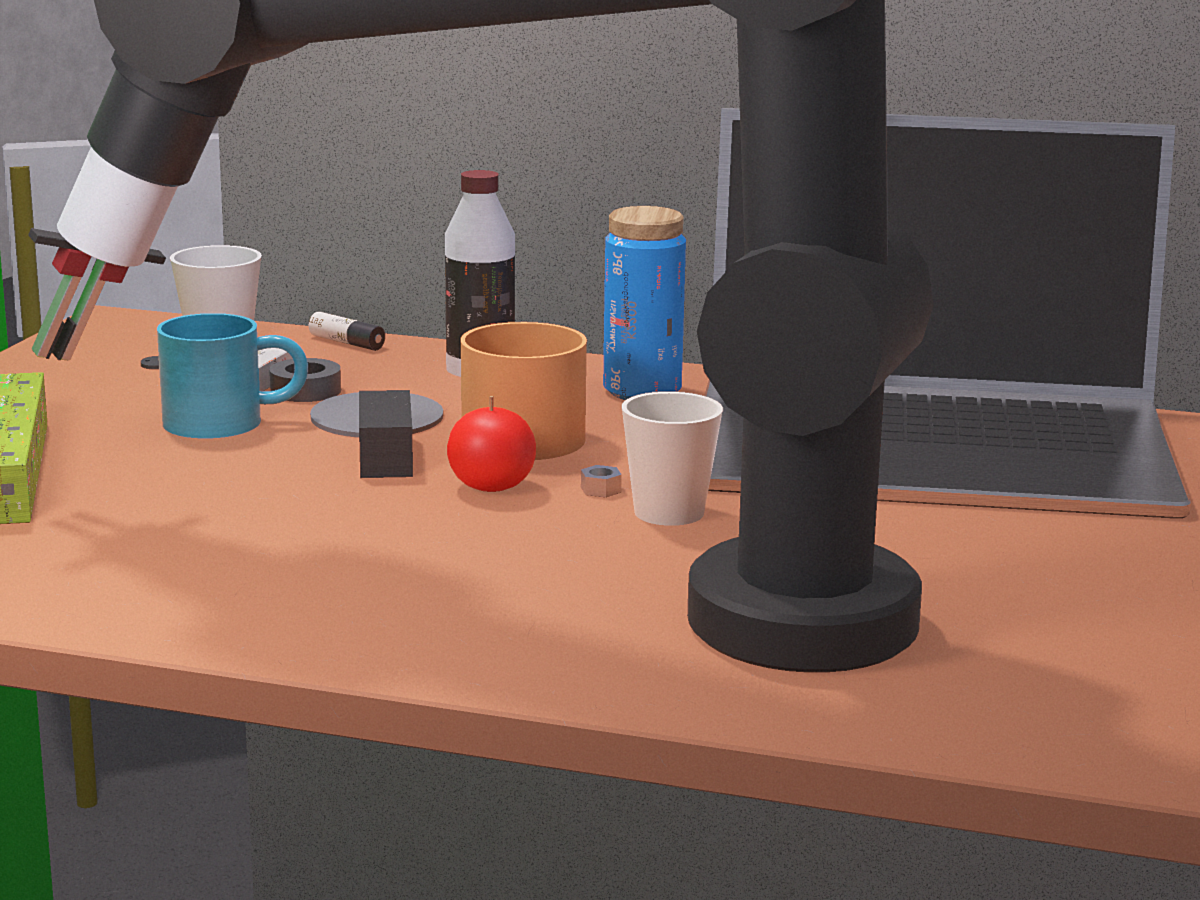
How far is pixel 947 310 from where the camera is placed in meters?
1.654

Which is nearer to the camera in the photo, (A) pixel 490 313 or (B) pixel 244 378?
(B) pixel 244 378

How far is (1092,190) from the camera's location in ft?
5.339

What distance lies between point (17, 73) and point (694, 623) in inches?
183.07

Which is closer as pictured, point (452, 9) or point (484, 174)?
point (452, 9)

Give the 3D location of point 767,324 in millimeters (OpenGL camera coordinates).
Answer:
(91, 68, -1151)

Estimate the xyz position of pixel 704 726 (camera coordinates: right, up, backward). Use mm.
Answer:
(56, -148, -1137)

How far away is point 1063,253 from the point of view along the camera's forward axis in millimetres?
1637

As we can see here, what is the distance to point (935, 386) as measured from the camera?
5.462 feet

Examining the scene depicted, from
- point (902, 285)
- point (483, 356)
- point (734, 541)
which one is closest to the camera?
point (902, 285)

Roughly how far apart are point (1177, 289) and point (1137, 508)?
0.541 m

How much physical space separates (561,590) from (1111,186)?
598mm

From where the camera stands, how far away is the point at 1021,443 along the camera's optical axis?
154.1cm

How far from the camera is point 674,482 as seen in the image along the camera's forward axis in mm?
1398

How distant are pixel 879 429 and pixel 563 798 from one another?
3.787ft

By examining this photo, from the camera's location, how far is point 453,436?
145.1 cm

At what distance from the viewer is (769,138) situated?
3.736 ft
